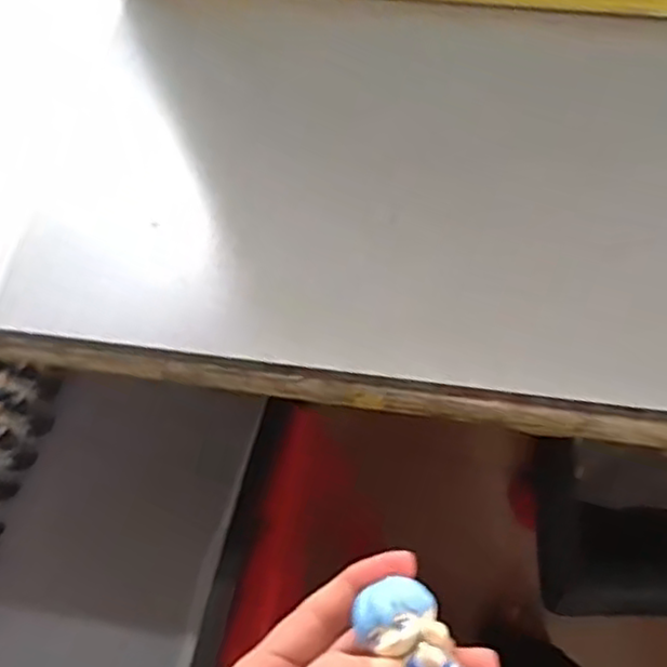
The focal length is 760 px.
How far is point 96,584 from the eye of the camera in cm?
62.9

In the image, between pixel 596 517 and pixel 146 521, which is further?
pixel 146 521

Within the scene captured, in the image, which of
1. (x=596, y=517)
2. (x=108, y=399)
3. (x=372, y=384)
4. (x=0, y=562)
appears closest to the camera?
(x=372, y=384)

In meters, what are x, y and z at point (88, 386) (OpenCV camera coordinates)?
(-0.217, 0.049, 0.678)

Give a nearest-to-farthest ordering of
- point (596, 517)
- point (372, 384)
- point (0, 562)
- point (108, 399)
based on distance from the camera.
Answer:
1. point (372, 384)
2. point (596, 517)
3. point (0, 562)
4. point (108, 399)

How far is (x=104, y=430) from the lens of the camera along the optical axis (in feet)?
2.189

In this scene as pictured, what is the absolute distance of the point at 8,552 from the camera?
616mm

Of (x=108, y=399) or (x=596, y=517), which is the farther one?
(x=108, y=399)

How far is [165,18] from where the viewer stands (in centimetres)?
51.9

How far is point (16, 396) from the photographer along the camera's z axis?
2.174 feet

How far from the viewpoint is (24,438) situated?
2.109ft

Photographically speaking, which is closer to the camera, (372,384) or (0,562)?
(372,384)

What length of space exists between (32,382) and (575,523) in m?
0.471

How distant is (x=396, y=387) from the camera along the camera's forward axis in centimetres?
35.1

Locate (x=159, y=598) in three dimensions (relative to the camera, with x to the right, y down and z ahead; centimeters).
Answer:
(-15.0, 23.0, 63.7)

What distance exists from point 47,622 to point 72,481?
4.65 inches

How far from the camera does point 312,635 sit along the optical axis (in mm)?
257

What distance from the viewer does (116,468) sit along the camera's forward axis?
65.8 centimetres

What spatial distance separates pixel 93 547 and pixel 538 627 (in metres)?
0.599

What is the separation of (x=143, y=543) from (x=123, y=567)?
2.5 centimetres

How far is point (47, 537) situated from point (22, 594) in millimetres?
49

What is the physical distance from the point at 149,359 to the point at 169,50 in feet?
0.820

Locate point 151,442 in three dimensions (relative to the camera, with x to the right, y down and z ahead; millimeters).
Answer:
(-160, 98, 669)
